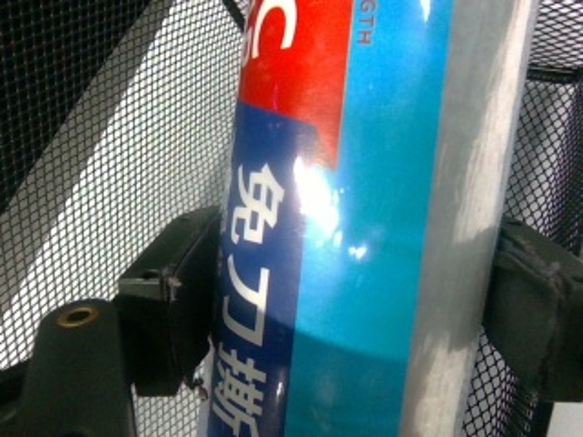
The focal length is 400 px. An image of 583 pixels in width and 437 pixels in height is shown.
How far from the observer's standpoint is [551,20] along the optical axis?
0.146 m

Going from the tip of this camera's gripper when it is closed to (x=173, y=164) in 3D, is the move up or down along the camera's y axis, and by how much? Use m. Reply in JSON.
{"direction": "up", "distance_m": 0.037}

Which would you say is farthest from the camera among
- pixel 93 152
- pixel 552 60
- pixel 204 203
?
pixel 93 152

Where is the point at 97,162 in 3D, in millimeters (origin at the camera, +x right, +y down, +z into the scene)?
(-122, -35, 252)

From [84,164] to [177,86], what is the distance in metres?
0.078

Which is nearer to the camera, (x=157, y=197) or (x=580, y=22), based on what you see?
(x=580, y=22)

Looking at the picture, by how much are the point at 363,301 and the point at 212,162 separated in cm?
18.0

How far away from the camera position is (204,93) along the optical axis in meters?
0.236

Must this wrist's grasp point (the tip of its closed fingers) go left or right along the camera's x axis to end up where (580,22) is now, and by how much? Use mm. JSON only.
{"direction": "right", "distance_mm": 94}

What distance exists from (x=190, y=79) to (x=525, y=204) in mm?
196

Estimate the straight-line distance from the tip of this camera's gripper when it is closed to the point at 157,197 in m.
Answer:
0.147

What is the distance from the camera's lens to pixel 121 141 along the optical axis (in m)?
0.250

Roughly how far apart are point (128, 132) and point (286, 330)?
22.9 cm

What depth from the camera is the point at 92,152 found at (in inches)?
10.08

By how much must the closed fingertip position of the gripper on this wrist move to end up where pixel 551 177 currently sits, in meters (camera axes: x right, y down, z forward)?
(0.095, -0.023, 0.048)

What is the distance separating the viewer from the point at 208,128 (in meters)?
0.228

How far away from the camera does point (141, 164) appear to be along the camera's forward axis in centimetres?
24.0

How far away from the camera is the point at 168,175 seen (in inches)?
9.06

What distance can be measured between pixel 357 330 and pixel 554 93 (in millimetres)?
169

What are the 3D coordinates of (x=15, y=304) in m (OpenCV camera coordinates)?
(-0.166, 0.052, 0.242)

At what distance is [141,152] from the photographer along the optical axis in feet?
0.794

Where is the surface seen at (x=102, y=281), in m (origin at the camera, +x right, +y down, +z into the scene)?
(-0.106, 0.035, 0.226)

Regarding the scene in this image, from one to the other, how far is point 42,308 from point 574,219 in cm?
26.5

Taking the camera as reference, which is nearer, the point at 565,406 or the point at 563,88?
the point at 565,406

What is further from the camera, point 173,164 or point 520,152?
point 173,164

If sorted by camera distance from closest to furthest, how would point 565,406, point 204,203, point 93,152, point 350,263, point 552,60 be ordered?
1. point 350,263
2. point 565,406
3. point 552,60
4. point 204,203
5. point 93,152

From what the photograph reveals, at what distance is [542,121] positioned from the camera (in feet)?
0.549
